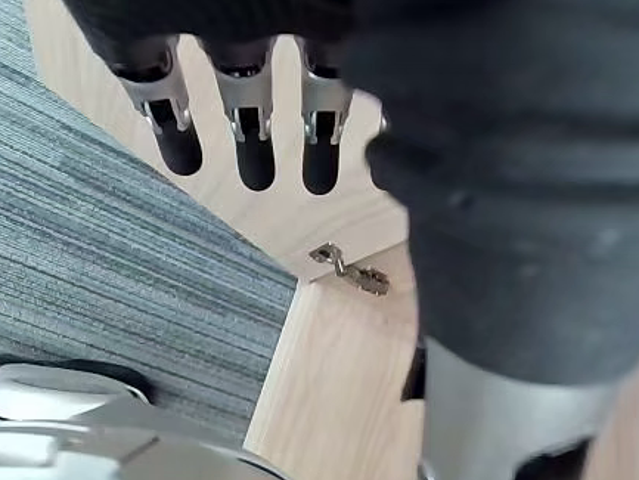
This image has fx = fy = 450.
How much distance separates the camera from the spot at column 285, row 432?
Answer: It's 0.566 m away.
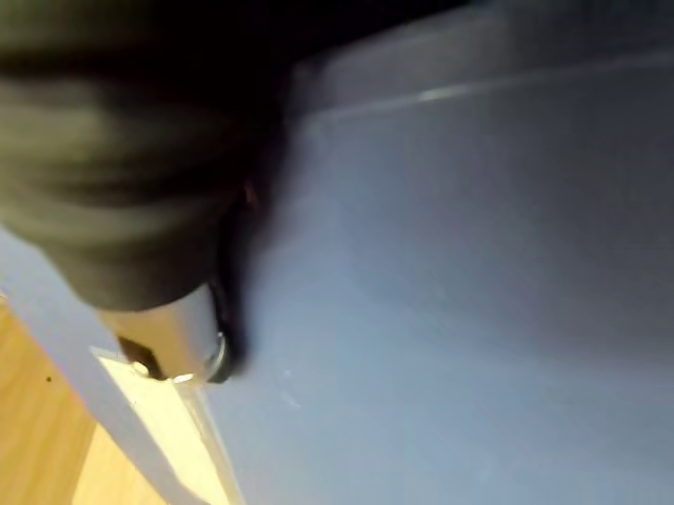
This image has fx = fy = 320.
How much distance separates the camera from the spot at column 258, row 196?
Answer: It's 0.082 m away.
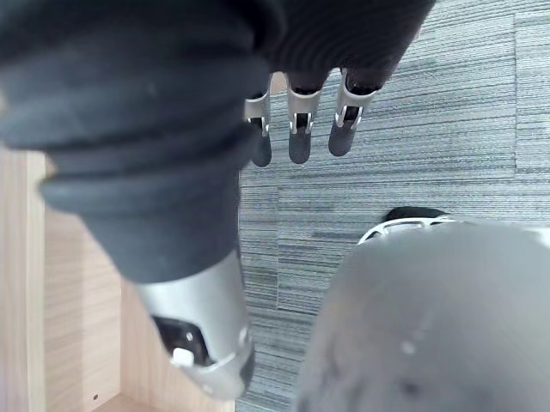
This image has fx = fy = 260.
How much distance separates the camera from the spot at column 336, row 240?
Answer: It's 0.626 m away.
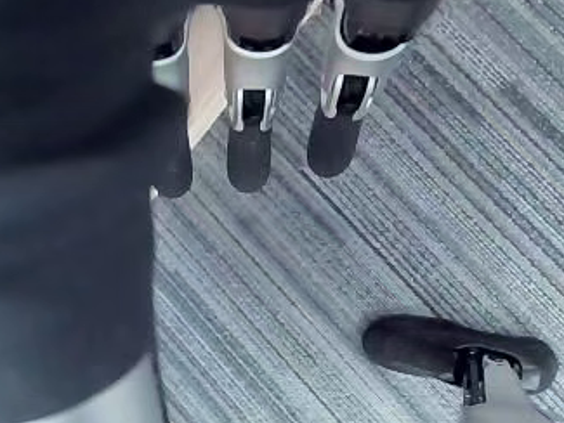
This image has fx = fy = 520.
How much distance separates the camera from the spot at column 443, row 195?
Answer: It's 0.616 m away.
